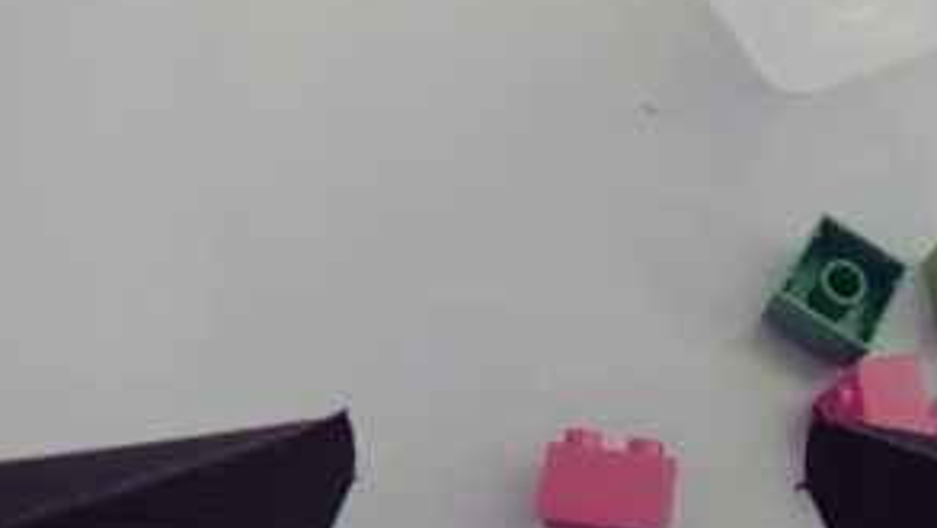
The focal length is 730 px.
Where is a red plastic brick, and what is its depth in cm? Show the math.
Pixel: (602, 491)
Edge pixels: (541, 473), (674, 492)
Apparent size = √((674 - 541)² + (492 - 473)²) = 134 px
Physical size ≈ 3.2 cm
Distance from the camera = focal length × physical size / apparent size = 730 × 3.2 / 134 = 17.4 cm
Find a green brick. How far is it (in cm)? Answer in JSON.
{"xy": [839, 286], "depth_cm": 20.5}
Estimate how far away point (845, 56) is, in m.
0.260
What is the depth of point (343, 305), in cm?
21.8
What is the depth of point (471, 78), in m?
0.257
